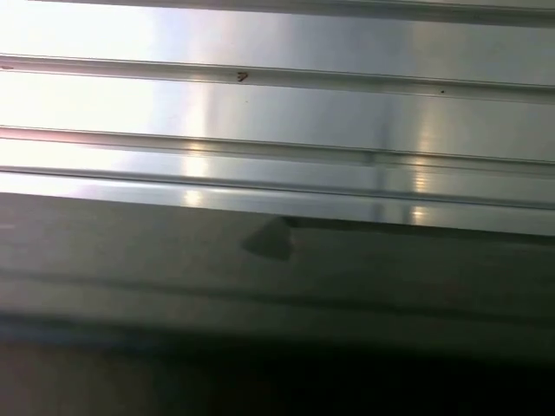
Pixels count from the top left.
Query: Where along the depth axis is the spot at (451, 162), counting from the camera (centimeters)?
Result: 19.6
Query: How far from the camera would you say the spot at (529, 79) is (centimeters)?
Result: 18.3
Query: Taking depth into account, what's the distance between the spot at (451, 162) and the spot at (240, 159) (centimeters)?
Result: 12.2
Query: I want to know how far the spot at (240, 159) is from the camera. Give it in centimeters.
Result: 20.5
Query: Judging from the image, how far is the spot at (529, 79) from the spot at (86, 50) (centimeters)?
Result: 24.2
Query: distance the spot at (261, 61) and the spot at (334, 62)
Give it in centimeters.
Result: 4.0
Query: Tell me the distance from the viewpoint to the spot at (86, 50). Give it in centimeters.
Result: 18.8
